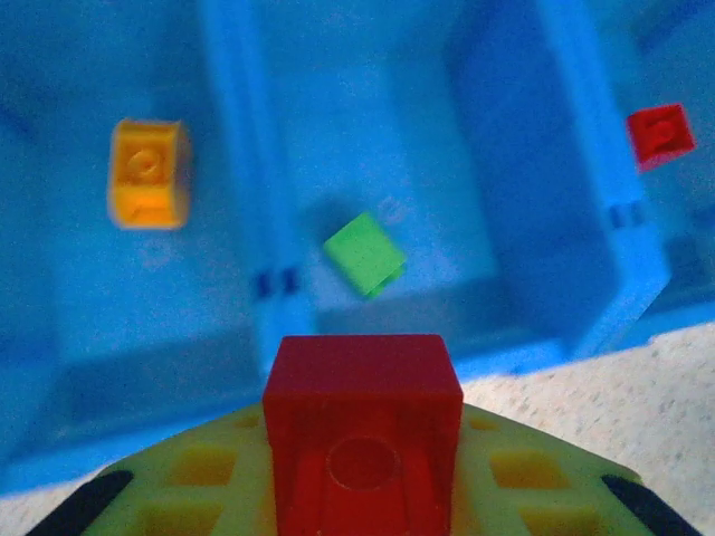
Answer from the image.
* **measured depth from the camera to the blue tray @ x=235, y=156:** 17.4 centimetres
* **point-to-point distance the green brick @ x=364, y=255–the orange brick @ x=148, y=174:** 12.6 centimetres
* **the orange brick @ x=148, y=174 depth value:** 23.4 centimetres
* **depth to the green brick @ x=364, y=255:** 25.1 centimetres
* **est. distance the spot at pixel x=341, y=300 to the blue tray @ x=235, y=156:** 12.8 centimetres
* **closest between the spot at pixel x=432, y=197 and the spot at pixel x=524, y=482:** the spot at pixel x=524, y=482
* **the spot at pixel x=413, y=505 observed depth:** 6.7 centimetres
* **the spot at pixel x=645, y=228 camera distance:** 18.8 centimetres
